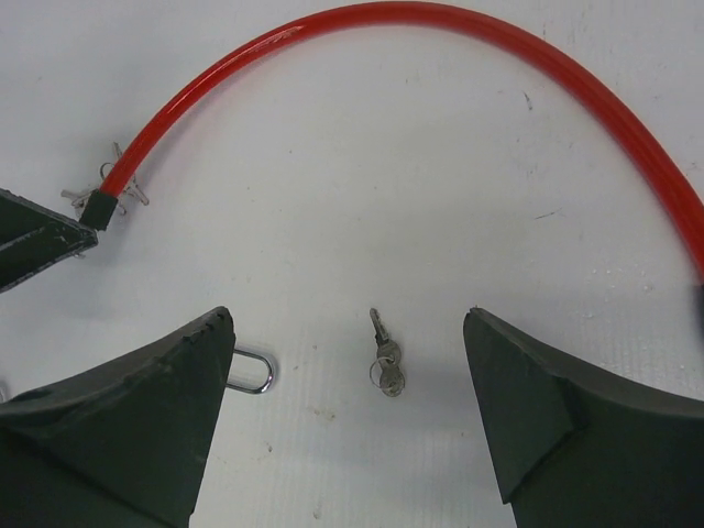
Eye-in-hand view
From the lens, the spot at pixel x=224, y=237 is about twenty-nine centimetres away.
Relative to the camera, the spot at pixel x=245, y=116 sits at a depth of thirty-one centimetres.
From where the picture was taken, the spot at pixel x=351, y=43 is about twenty-nine centimetres away.
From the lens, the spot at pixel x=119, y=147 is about thirty-six centimetres away.
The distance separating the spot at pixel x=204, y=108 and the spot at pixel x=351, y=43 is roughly twelve centimetres.
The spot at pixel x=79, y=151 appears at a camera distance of thirty-eight centimetres.
